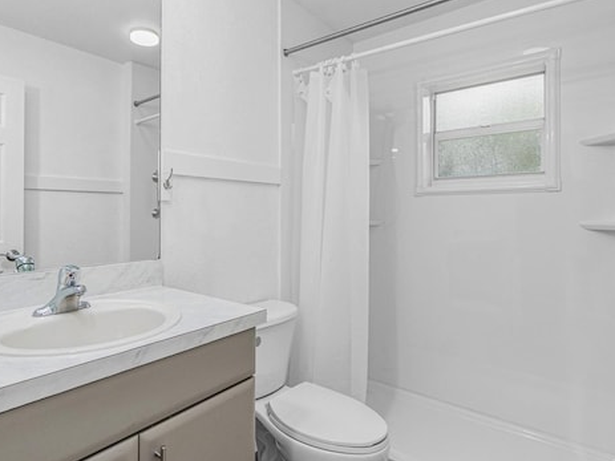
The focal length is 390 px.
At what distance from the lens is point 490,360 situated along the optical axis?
2.25 m

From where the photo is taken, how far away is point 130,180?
4.55 feet

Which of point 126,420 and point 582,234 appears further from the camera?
point 582,234

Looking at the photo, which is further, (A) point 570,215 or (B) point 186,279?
(A) point 570,215

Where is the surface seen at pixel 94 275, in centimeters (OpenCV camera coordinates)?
(-72, 15, 126)

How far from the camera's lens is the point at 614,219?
75.3 inches

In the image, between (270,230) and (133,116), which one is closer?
(133,116)

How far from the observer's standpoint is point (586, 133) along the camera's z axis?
197 centimetres

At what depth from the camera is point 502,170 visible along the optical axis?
225cm

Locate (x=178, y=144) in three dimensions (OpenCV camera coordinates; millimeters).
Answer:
(-526, -351, 1519)

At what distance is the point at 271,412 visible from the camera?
149 centimetres

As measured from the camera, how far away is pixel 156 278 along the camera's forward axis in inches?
57.0

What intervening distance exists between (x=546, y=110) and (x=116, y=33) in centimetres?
206

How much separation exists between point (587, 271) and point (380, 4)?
5.79ft

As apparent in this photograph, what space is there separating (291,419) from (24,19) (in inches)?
63.5

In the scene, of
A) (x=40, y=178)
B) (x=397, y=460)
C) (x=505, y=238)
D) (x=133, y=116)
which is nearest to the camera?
(x=40, y=178)

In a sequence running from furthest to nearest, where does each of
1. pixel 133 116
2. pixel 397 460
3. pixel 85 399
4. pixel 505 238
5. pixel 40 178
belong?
1. pixel 505 238
2. pixel 397 460
3. pixel 133 116
4. pixel 40 178
5. pixel 85 399

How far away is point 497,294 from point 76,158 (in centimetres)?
214

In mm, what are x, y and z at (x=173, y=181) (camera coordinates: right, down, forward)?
(-542, -199, 1510)

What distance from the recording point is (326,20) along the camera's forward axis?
7.67 ft

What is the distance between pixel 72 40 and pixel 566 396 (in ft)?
8.75

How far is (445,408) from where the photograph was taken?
2348 mm

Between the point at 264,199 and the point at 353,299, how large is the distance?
671 millimetres
